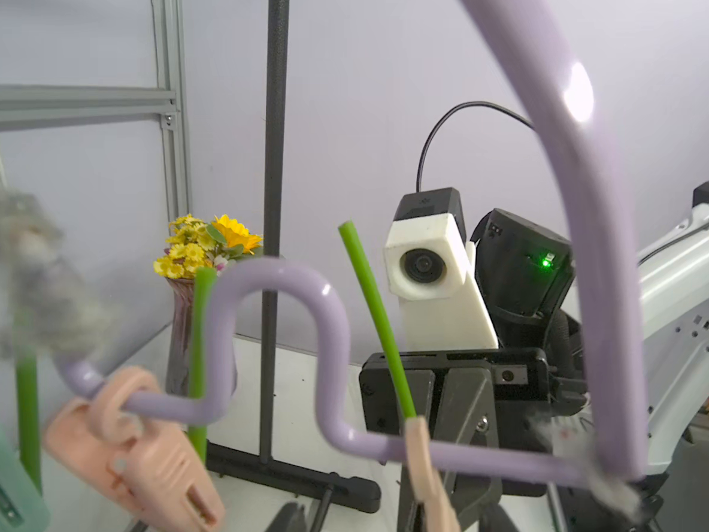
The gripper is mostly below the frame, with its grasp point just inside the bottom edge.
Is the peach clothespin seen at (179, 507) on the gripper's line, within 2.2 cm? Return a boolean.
False
